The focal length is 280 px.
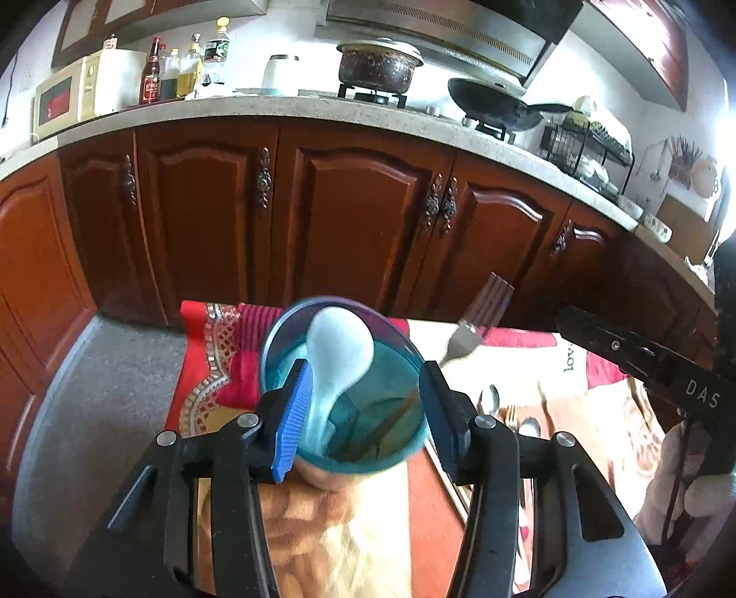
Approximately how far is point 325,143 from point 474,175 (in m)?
0.35

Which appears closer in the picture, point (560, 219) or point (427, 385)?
point (427, 385)

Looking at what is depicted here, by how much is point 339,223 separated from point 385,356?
1.696 ft

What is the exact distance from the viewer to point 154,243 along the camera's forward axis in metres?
0.65

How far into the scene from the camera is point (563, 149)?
0.91 m

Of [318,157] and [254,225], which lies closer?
[318,157]

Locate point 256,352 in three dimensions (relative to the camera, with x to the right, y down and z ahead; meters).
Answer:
(-0.123, 0.059, 0.305)

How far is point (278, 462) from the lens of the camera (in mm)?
65

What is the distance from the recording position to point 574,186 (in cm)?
58.1

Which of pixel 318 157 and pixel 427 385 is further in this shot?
pixel 318 157

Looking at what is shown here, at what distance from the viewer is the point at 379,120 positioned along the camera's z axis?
502 mm

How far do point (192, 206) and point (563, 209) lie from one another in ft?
3.37

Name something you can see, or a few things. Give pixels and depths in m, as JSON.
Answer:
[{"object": "metal fork", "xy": [474, 329], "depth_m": 0.184}, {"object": "teal translucent cup", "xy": [342, 391], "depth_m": 0.195}, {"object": "white spoon", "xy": [338, 363], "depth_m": 0.182}]

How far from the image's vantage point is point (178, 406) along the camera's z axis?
25.4 cm

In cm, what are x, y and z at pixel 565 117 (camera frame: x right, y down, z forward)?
(93.2, -84.9, 85.3)

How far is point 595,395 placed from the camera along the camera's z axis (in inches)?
13.86

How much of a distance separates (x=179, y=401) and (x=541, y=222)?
0.90m

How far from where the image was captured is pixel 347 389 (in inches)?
7.80
